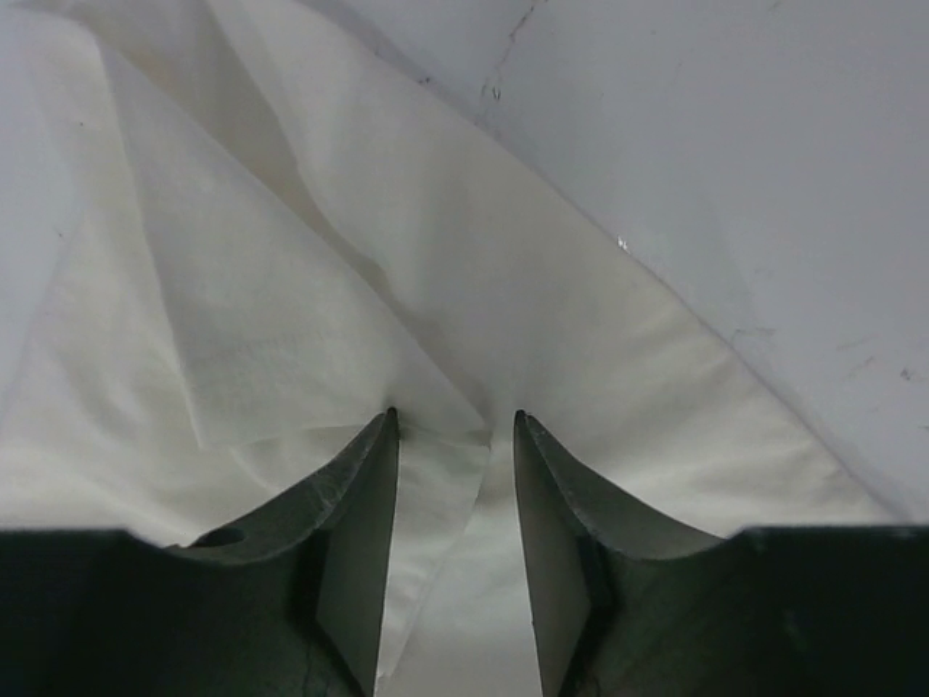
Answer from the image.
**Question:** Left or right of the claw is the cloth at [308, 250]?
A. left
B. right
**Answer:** A. left

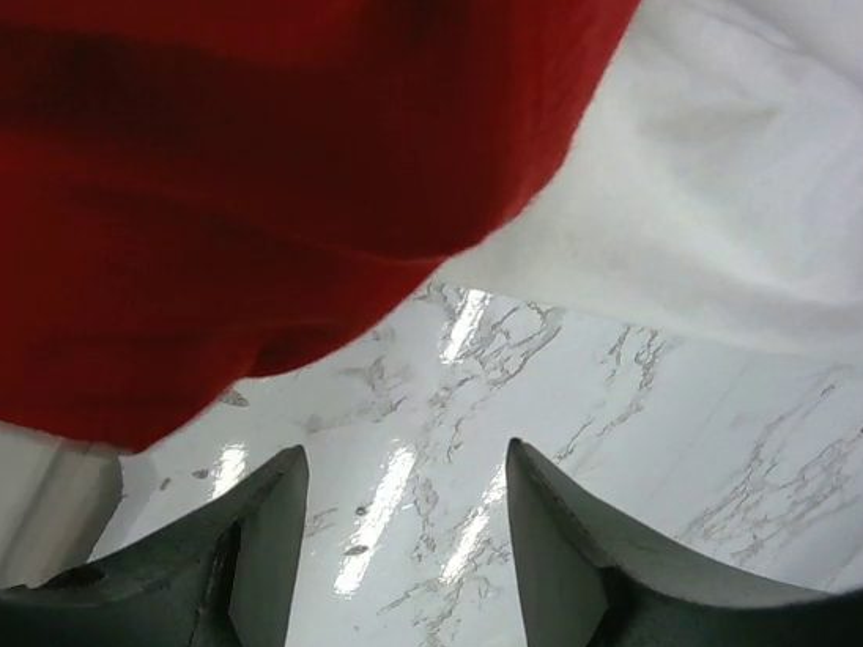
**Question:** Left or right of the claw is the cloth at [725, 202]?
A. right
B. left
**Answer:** A. right

